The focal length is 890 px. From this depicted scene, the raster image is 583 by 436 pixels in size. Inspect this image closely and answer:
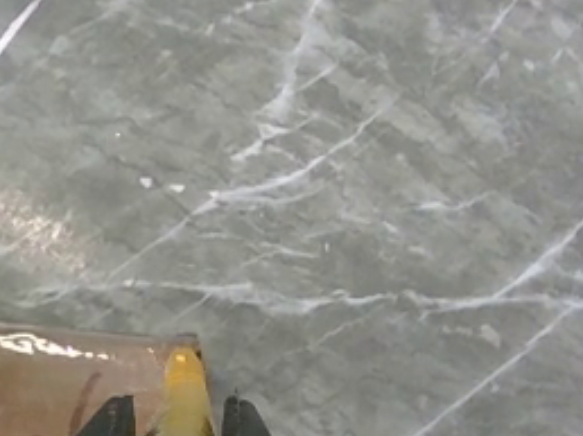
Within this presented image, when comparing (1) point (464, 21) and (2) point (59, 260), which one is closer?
(2) point (59, 260)

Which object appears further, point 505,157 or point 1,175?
point 505,157

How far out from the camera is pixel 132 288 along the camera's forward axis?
302 mm

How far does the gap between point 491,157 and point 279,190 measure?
0.078 metres

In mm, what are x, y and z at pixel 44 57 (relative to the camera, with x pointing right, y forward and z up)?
(-87, 312, 56)

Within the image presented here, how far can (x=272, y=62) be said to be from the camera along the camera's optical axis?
0.325m

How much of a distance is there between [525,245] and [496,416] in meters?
0.062

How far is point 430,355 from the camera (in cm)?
31.4

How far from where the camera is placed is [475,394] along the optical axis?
314 millimetres

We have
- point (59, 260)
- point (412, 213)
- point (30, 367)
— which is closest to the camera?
point (30, 367)

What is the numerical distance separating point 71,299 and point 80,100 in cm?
7.0

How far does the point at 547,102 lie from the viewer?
33.8cm

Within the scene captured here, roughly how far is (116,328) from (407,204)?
112mm

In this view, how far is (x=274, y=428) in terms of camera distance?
301 millimetres

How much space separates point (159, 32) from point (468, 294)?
144 mm

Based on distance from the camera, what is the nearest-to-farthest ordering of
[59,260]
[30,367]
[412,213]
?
[30,367]
[59,260]
[412,213]

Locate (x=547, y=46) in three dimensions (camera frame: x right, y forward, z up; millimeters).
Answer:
(93, 342, 62)

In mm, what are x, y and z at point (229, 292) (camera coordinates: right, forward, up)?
(-22, 307, -26)

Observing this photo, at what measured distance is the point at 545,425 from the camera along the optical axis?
1.037ft

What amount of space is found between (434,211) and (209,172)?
81 millimetres

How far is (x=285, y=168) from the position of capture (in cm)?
31.8

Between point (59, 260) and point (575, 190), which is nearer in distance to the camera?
point (59, 260)

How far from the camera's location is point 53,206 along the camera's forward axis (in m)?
0.303
